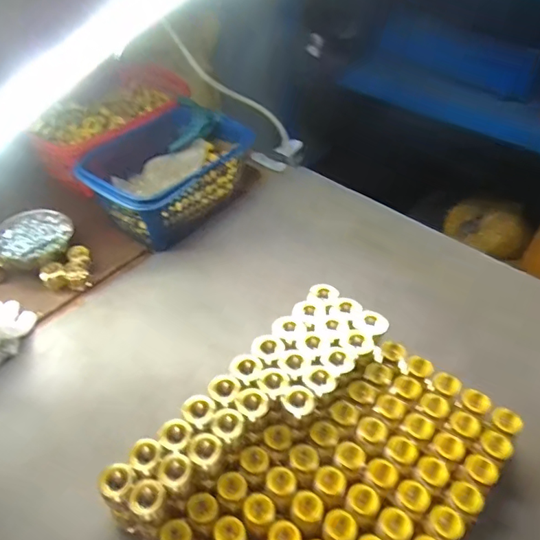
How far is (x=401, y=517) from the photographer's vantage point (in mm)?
428

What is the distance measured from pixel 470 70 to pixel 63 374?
3.494 ft

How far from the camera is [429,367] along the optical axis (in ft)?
1.776

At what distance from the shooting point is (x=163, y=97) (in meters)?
0.919

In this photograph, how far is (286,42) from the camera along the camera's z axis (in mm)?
1192

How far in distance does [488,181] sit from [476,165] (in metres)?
0.058

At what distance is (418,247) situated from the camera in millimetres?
722

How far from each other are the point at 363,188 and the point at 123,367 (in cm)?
109.6

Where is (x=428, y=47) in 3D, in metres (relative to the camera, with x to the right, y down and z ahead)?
(0.358, -0.504, 1.167)

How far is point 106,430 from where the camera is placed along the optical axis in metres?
0.550

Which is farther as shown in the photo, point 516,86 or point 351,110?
point 351,110

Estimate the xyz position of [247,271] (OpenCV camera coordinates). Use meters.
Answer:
(-0.032, 0.003, 0.700)

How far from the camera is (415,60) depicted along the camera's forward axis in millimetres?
1201

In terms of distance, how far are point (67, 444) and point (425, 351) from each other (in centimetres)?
43.1

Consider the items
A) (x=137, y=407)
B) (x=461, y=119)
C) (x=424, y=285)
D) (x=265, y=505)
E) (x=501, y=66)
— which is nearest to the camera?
(x=265, y=505)

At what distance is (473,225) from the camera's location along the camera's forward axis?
1.503 meters

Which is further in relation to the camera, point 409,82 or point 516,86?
point 409,82

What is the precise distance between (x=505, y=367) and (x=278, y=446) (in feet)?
0.976

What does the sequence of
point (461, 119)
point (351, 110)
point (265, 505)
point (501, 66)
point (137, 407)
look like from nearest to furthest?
point (265, 505), point (137, 407), point (501, 66), point (461, 119), point (351, 110)

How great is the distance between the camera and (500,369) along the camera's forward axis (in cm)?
59.5

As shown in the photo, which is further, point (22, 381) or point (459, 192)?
point (459, 192)

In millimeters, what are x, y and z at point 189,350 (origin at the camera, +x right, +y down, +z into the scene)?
(-99, 99, 609)

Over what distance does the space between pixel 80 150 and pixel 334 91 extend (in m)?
0.780
